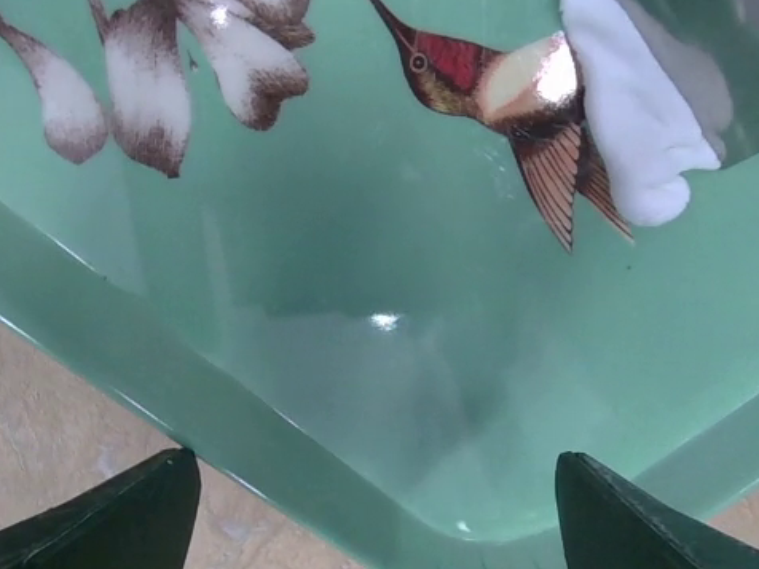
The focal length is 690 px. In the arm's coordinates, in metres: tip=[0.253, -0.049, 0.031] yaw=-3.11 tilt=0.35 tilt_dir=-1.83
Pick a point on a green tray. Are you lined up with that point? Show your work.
Green tray: pixel (324, 300)
Spot straight below the gripper: (369, 407)
Offset right in the image ≈ -0.010 m
Offset up in the image ≈ 0.030 m
Image right, in the arm's axes = (cos(yaw), sin(yaw)) = (cos(-3.11), sin(-3.11)) = (-1.000, -0.032)
Image up, in the arm's axes = (-sin(yaw), cos(yaw)) = (0.032, -1.000)
Move = offset right × image right + offset up × image up = -0.010 × (-1.000, -0.032) + 0.030 × (0.032, -1.000) = (0.011, -0.030) m
Goal = tip + move = (0.253, -0.049) + (0.011, -0.030) = (0.264, -0.079) m
Distance to move = √(0.011² + (-0.030)²) = 0.032 m
Lined up (within 0.02 m)? 0.032 ≥ 0.02, so no
